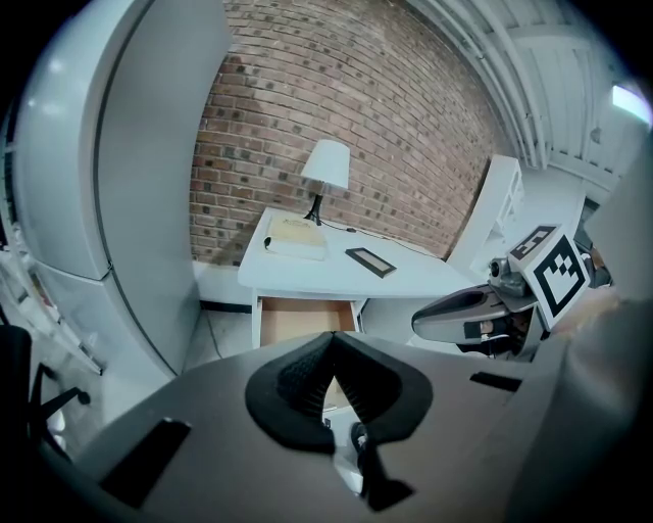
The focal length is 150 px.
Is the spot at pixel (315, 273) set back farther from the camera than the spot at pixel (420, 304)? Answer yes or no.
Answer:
No
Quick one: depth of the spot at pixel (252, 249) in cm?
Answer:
Roughly 34.6 centimetres
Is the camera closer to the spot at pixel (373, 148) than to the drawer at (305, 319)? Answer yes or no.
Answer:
No
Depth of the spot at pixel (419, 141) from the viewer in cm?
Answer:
Roughly 75.3 centimetres
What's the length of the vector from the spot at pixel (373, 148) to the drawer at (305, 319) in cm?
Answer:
Roughly 90.7 centimetres
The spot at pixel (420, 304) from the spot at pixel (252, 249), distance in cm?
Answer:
Roughly 89.2 centimetres
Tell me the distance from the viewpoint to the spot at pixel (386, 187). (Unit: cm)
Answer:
Roughly 86.7 centimetres
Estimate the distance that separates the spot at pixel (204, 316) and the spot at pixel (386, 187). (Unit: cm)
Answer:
Roughly 142.0 centimetres
